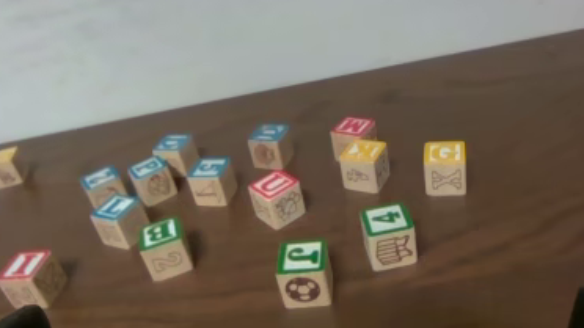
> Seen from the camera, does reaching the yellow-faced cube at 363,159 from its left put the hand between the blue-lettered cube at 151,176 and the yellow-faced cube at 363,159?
yes
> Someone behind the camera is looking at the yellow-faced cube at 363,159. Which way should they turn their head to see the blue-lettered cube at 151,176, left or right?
left
